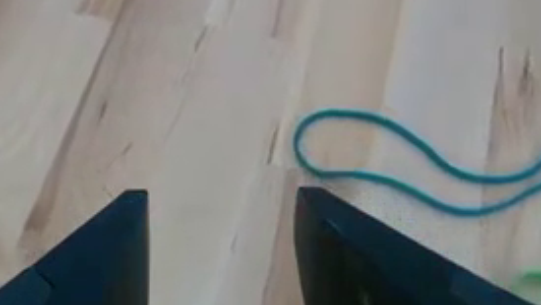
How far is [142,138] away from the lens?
279mm

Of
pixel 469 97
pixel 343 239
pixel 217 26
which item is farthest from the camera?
pixel 217 26

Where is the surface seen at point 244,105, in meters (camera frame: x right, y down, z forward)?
(-0.012, -0.021, 0.284)

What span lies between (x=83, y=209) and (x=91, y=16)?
0.338 ft

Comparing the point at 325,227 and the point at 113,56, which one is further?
the point at 113,56

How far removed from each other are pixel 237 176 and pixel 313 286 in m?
0.172

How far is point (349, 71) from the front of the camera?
289mm

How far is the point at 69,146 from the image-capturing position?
27.8 centimetres

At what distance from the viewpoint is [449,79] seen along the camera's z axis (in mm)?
285

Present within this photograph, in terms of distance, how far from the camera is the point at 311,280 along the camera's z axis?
0.328ft

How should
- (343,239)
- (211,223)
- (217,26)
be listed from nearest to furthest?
(343,239) < (211,223) < (217,26)

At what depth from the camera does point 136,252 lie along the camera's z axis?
84 mm

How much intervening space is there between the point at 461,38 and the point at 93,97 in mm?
167

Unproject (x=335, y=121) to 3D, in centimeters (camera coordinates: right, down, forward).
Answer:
(2.6, -1.4, 27.9)

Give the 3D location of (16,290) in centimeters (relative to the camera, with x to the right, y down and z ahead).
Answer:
(-2.8, 1.5, 6.7)

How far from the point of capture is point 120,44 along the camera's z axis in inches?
11.85

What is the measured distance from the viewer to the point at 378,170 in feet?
0.882

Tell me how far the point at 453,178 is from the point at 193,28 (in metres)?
0.133

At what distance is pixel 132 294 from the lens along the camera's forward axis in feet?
0.272

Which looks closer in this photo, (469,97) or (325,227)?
(325,227)

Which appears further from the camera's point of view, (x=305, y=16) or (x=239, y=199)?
(x=305, y=16)

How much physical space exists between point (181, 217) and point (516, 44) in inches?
6.39

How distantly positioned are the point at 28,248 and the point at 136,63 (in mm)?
98
